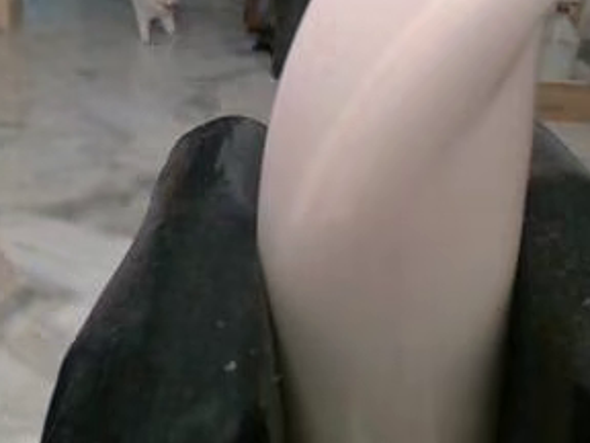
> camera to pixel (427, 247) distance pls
61 millimeters
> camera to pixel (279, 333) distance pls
64 millimeters
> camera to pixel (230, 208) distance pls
70 millimeters
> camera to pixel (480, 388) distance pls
69 millimeters
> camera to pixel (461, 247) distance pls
61 millimeters
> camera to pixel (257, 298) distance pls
62 millimeters
